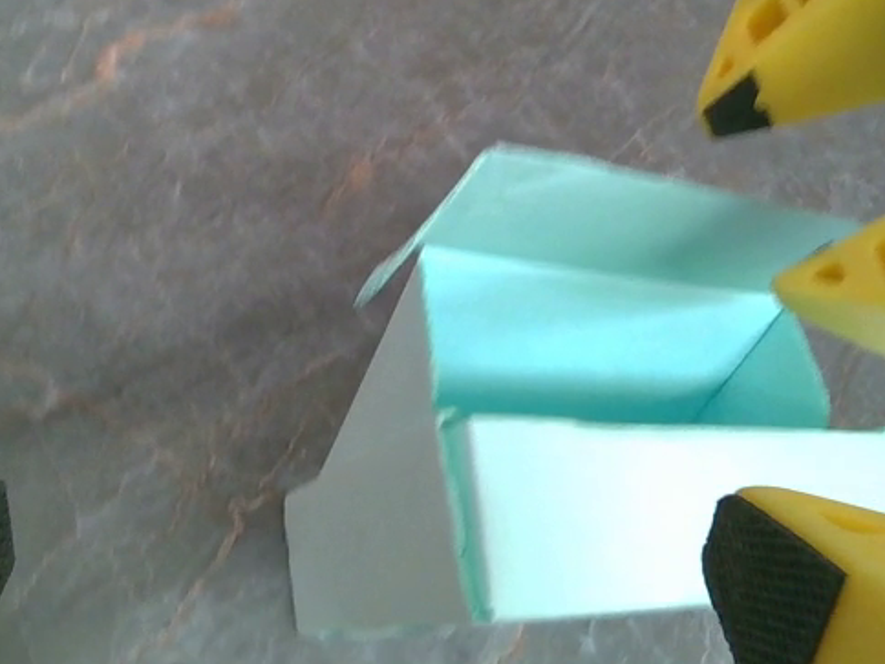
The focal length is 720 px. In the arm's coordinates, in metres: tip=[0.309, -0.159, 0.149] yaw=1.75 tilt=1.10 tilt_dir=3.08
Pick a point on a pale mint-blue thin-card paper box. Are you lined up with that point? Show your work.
Pale mint-blue thin-card paper box: pixel (591, 368)
Going straight down, the gripper lands at: (158, 634)
Error right in the image ≈ 0.111 m
Error up in the image ≈ 0.073 m
Image right, in the arm's axes = (cos(yaw), sin(yaw)) = (cos(1.75), sin(1.75)) = (-0.178, 0.984)
Image up, in the arm's axes = (-sin(yaw), cos(yaw)) = (-0.984, -0.178)
Move = error right * image right + error up * image up = 0.111 * (-0.178, 0.984) + 0.073 * (-0.984, -0.178) = (-0.092, 0.096) m
New position = tip + move = (0.309, -0.159) + (-0.092, 0.096) = (0.217, -0.063) m
Distance to move = sqrt((-0.092)^2 + 0.096^2) = 0.133 m
Lined up (within 0.02 m)? 0.133 >= 0.02, so no
